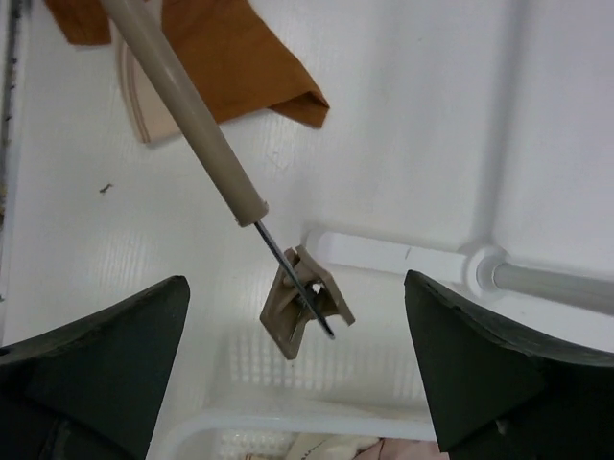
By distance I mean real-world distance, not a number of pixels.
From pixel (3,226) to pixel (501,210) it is 470 millimeters.
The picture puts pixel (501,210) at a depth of 394 millimeters.
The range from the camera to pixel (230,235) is 352 millimeters.
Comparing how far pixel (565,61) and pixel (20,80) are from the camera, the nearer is pixel (20,80).
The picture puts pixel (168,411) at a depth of 356 millimeters.
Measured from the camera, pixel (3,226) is 322 millimeters away.
